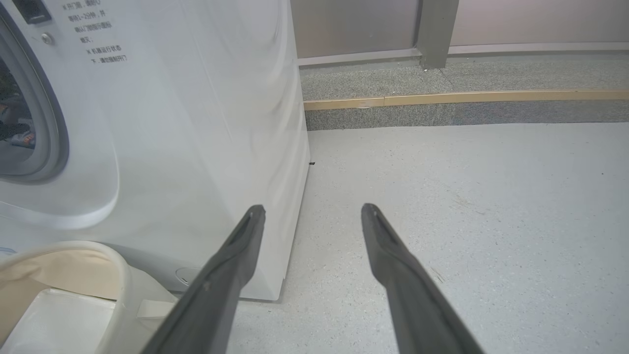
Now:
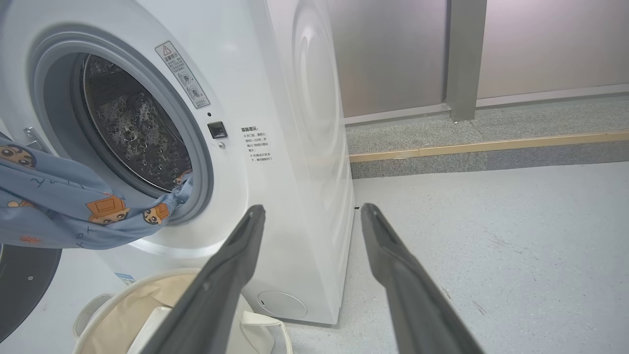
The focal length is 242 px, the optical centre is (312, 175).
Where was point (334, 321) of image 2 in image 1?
[274, 297]
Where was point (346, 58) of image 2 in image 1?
out of view
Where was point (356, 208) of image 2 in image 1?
[311, 165]
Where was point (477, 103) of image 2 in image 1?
[450, 50]
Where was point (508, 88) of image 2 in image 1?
[483, 36]
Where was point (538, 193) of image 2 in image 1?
[502, 151]
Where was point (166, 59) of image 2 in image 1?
out of view
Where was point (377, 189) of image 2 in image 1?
[336, 142]
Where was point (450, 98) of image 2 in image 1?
[422, 42]
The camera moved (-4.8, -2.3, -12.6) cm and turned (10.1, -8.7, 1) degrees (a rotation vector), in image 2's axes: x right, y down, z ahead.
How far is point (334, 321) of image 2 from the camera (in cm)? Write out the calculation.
Match in image 1: (274, 297)
Lens distortion: small
Without the rotation = (274, 297) rotated by (-10.1, 8.7, -1) degrees = (312, 355)
Disparity in y = 355 - 321 = 34 px
Pixels from centre = 355 - 175 = 180 px
Depth = (focal length * move down - pixels from centre * move ahead) / disparity = (242 * (-2.3) - 180 * (-12.6)) / 34 = (-556.6 - (-2268)) / 34 = 1711.4 / 34 = 50.3 cm
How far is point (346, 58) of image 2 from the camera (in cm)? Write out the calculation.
Match in image 1: out of view, so can't triangulate
Estimated depth: about 105.5 cm
